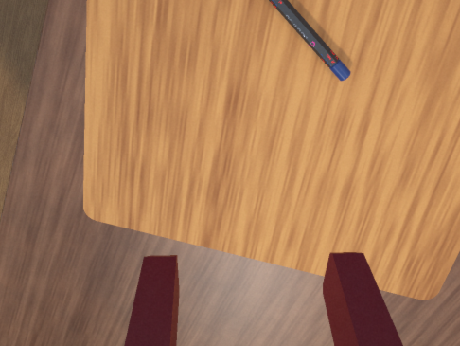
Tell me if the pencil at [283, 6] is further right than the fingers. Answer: Yes.
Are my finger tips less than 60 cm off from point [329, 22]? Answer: Yes.
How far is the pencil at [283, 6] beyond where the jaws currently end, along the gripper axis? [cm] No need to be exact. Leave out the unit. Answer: 24
